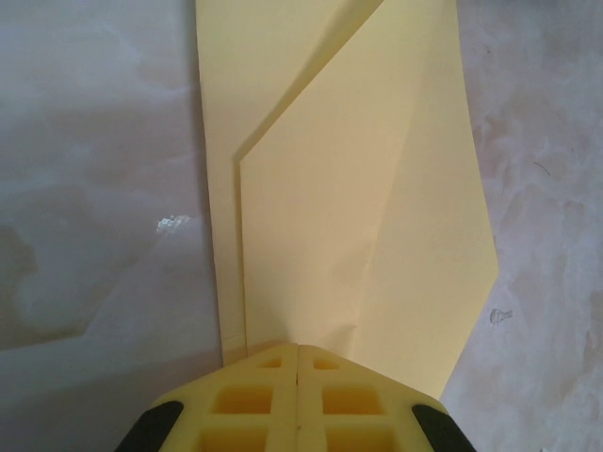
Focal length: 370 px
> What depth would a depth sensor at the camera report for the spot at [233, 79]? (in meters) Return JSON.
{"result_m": 0.086}
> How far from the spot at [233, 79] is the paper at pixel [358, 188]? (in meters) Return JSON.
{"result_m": 0.044}
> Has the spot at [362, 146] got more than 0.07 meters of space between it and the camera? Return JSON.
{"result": true}
